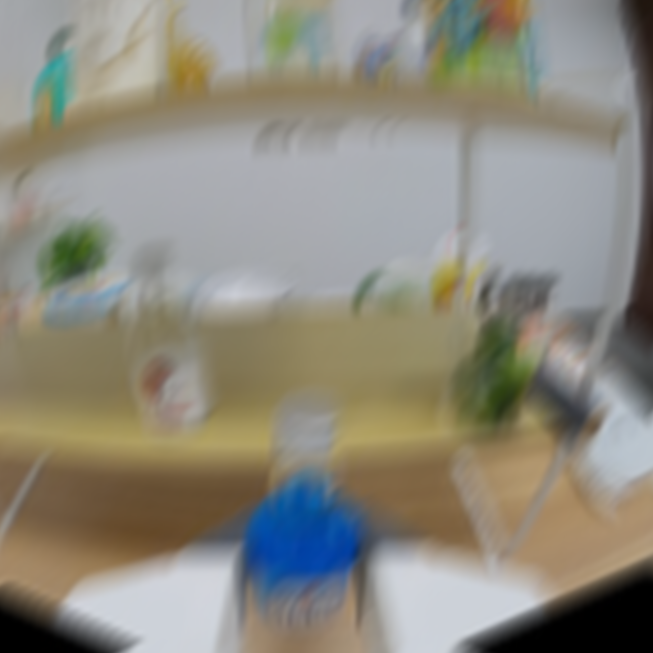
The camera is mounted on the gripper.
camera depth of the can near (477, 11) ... 11.8 cm
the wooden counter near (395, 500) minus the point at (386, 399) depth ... 11.6 cm
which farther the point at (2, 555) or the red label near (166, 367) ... the point at (2, 555)
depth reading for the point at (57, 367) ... 26.6 cm
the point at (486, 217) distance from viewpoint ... 204.1 cm
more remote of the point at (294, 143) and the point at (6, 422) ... the point at (294, 143)
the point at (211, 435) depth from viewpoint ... 20.5 cm
